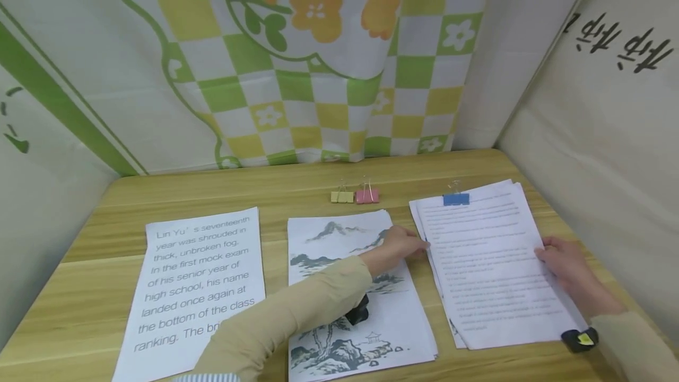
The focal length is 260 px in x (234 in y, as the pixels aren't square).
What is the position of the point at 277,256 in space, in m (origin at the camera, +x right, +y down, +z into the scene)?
(-0.132, 0.138, 0.488)

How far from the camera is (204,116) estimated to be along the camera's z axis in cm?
53.3

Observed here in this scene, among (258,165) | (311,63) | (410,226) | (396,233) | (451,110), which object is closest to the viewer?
(396,233)

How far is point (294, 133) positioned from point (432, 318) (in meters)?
0.508

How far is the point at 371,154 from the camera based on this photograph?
719 mm

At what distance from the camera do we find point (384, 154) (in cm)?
71.6

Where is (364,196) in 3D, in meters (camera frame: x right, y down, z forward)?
(0.037, 0.015, 0.588)

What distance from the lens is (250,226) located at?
0.536 metres

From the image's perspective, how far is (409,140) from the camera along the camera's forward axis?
2.204 ft

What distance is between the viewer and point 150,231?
0.509m

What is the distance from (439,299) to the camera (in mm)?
439

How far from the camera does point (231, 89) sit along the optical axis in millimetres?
511

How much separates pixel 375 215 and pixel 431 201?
12.3 cm

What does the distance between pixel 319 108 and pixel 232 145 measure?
0.227 meters

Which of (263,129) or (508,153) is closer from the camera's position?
(263,129)

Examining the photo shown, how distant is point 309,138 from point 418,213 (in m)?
0.321

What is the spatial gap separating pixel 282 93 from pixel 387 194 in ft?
1.096

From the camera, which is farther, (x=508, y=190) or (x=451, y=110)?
(x=451, y=110)

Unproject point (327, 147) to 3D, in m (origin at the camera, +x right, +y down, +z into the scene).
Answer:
(-0.051, -0.117, 0.643)

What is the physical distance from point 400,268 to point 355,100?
375 millimetres

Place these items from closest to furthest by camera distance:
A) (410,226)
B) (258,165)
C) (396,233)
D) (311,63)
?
(396,233) → (311,63) → (410,226) → (258,165)

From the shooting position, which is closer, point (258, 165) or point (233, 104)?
point (233, 104)

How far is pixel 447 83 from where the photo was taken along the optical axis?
54.4cm
